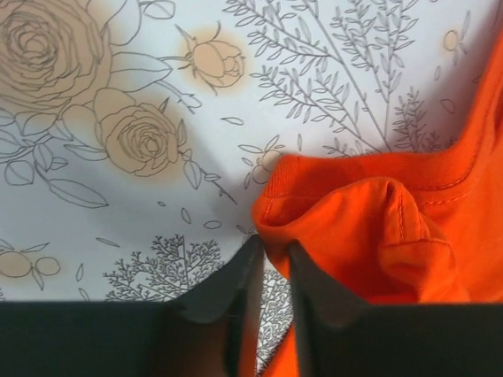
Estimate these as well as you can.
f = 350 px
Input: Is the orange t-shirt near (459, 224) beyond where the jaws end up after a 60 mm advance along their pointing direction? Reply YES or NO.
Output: NO.
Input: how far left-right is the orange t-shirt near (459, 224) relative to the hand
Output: 100 mm to the right.
